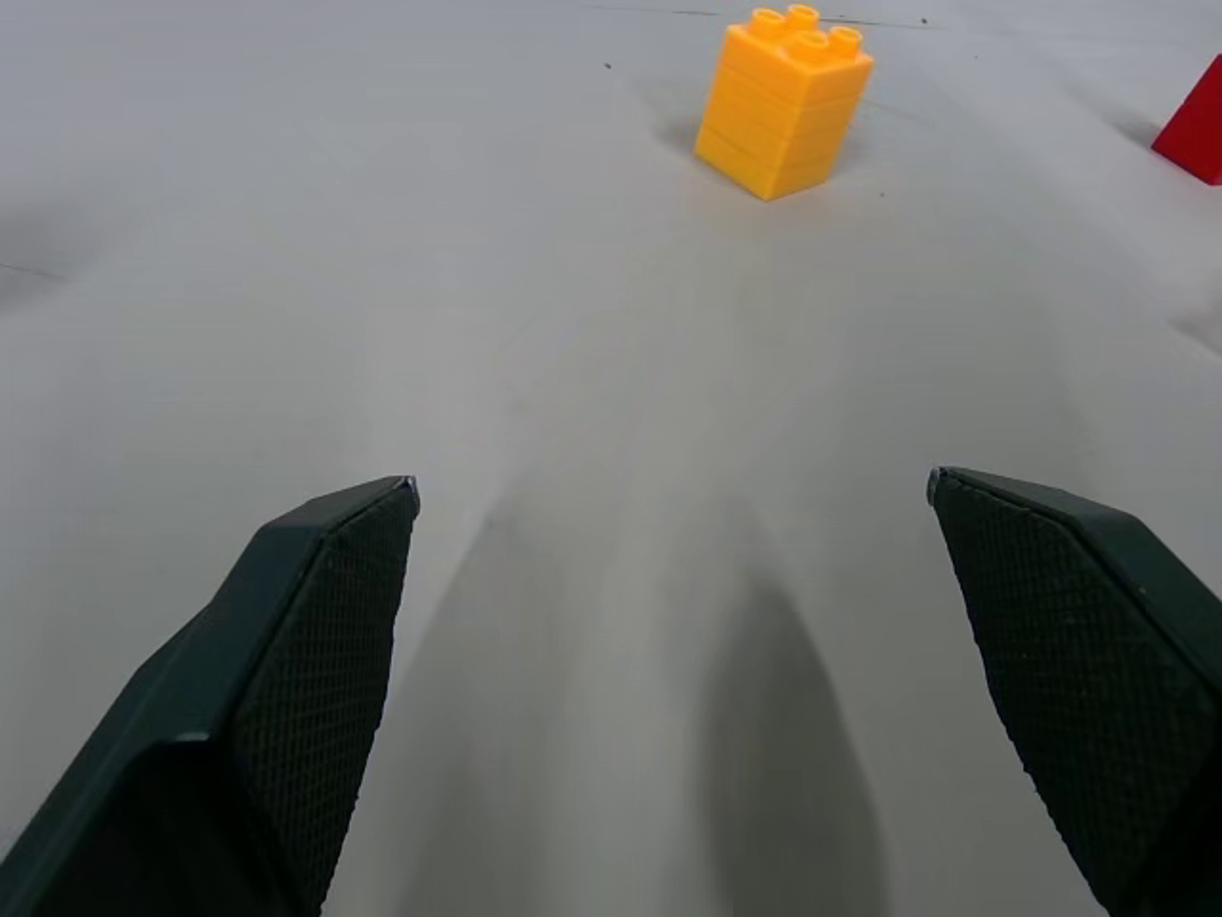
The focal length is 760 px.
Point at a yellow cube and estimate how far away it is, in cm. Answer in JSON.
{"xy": [785, 104], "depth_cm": 19.9}
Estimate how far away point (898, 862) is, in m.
0.100
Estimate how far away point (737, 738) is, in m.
0.109
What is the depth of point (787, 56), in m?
0.196
